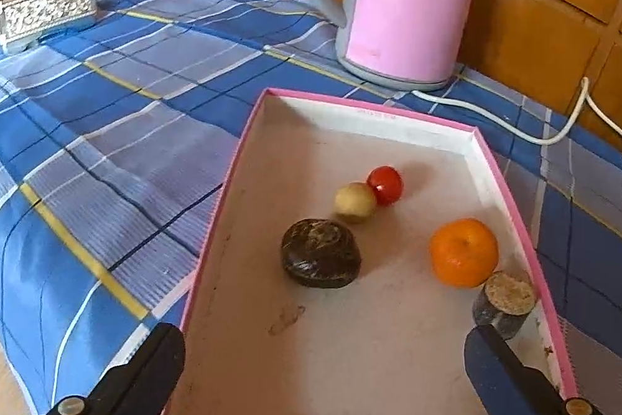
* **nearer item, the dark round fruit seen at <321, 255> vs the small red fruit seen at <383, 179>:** dark round fruit
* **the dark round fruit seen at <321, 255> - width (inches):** 1.6
